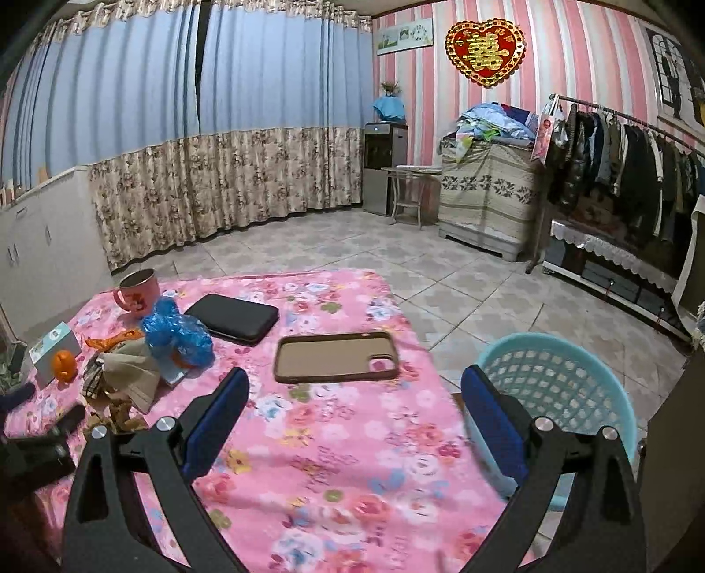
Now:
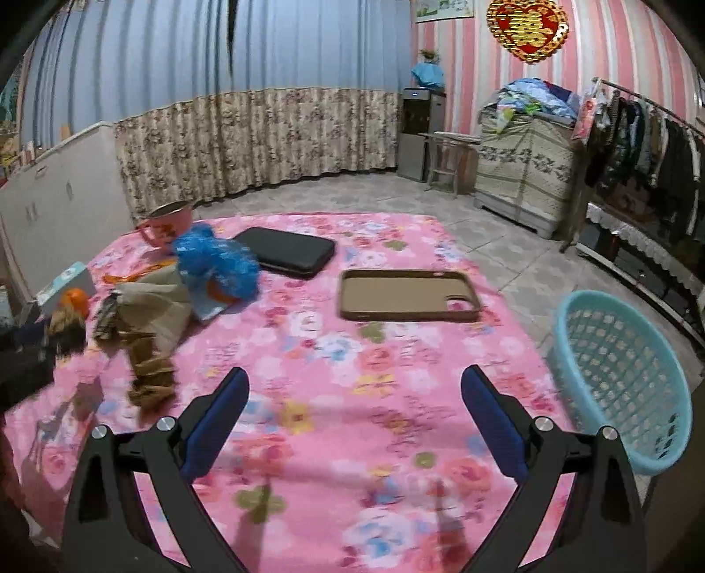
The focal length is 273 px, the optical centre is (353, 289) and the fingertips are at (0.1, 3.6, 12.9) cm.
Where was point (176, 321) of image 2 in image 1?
[148, 385]
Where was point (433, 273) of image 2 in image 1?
[360, 334]
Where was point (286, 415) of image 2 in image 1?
[232, 460]
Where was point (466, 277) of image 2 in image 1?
[391, 335]
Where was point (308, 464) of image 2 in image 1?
[245, 495]
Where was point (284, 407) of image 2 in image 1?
[229, 453]
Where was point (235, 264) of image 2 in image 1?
[191, 337]
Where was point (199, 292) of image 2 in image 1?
[166, 358]
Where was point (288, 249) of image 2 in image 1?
[237, 318]
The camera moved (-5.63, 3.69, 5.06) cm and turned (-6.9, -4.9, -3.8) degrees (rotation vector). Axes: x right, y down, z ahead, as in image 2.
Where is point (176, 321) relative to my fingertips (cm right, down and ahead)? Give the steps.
Match in image 1: (148, 385)
Lens distortion: too large to triangulate
Depth ≈ 21.4 cm
Right of the camera ≈ -16.6 cm
Down from the camera ≈ 3.0 cm
Offset = (right, down, depth) - fingertips = (-16.6, 3.0, 21.4) - (0.1, 3.6, 12.9) = (-16.7, -0.6, 8.5) cm
Between the fingers? no
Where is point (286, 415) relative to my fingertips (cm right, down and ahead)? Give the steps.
Match in image 1: (232, 460)
Lens distortion: too large to triangulate
Depth ≈ 16.4 cm
Right of the camera ≈ -4.5 cm
Down from the camera ≈ 8.5 cm
Offset = (right, down, depth) - fingertips = (-4.5, 8.5, 16.4) - (0.1, 3.6, 12.9) = (-4.6, 4.9, 3.5) cm
Between the fingers? no
